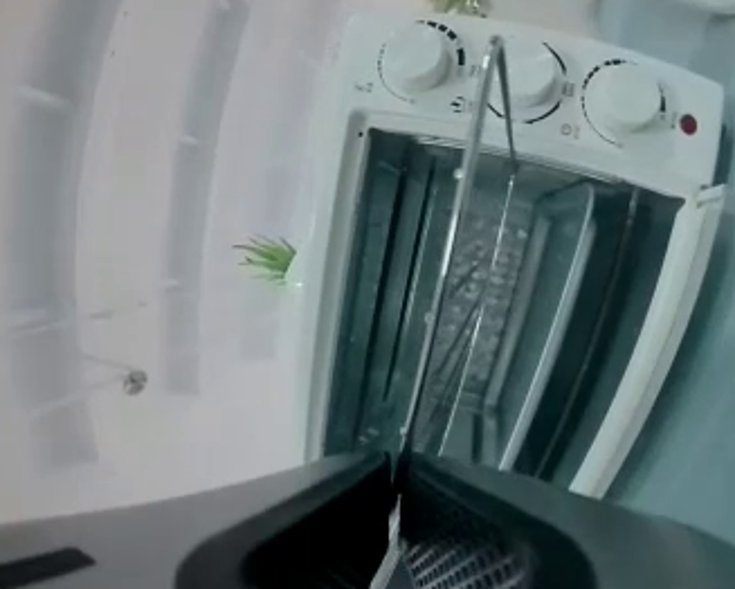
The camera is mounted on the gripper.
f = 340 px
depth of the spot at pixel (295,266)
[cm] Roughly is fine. Approx. 32cm.
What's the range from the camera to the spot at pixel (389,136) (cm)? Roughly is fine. Approx. 22cm.
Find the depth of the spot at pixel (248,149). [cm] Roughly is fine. Approx. 338cm.
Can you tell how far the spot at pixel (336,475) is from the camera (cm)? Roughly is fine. Approx. 9cm.
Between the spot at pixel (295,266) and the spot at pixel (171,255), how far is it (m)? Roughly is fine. Approx. 3.19m.
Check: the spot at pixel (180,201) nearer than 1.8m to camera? No.
